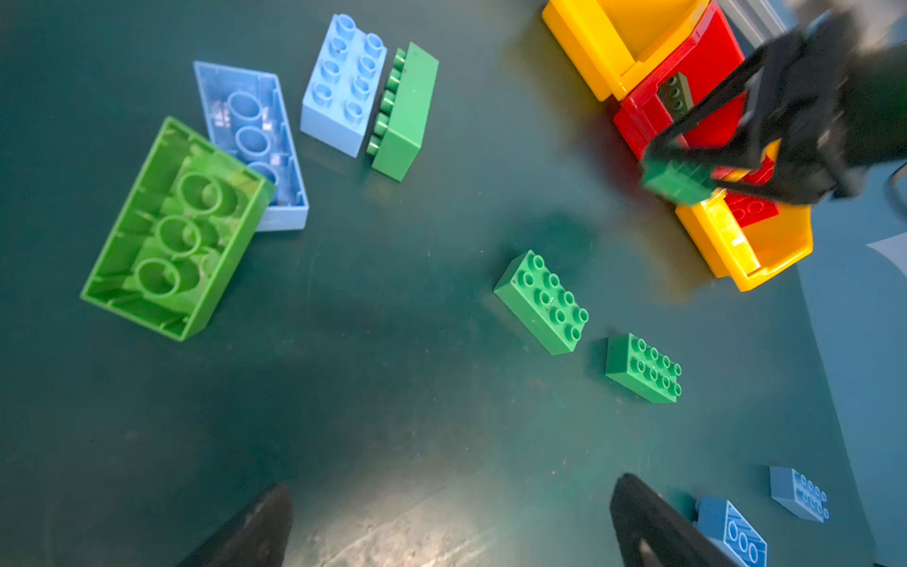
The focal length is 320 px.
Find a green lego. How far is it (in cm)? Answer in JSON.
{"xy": [196, 201], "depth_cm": 11.3}
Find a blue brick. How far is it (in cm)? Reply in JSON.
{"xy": [338, 101], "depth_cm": 16.6}
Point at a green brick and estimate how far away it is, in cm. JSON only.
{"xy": [530, 290], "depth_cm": 20.6}
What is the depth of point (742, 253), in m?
0.337
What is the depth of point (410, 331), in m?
0.180
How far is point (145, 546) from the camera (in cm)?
11.3
